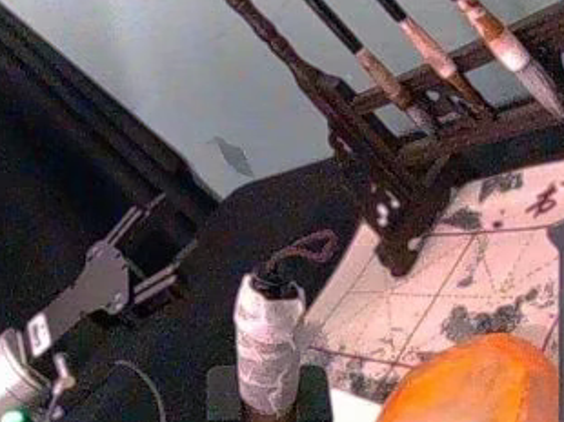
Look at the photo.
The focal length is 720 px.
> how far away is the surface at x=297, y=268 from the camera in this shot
24.8 in.
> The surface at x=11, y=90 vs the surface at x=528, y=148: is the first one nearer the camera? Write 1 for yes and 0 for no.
0
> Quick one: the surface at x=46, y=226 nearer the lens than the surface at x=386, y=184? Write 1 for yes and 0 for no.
0
